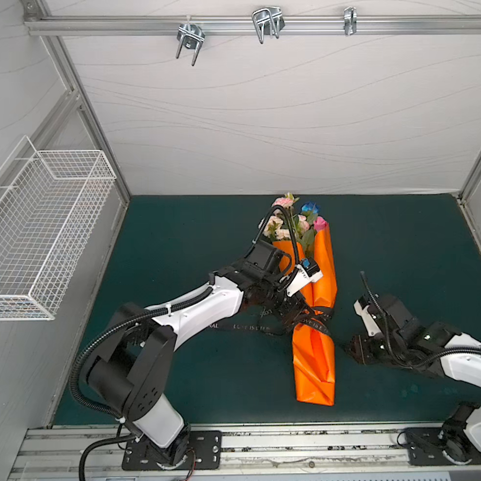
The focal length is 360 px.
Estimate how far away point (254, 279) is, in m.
0.676
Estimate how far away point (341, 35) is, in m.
0.815
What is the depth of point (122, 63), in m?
0.912
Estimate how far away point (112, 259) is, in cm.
107.1
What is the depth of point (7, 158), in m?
0.690
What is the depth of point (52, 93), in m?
0.882
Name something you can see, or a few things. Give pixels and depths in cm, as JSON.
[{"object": "aluminium crossbar rail", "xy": [32, 25], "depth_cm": 78.7}, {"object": "white wire basket", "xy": [16, 253], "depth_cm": 69.6}, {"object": "metal ring clamp", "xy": [350, 23], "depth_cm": 80.0}]
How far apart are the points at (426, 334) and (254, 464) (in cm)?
45.0
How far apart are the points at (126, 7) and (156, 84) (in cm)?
18.4
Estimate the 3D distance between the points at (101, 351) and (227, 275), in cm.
24.3
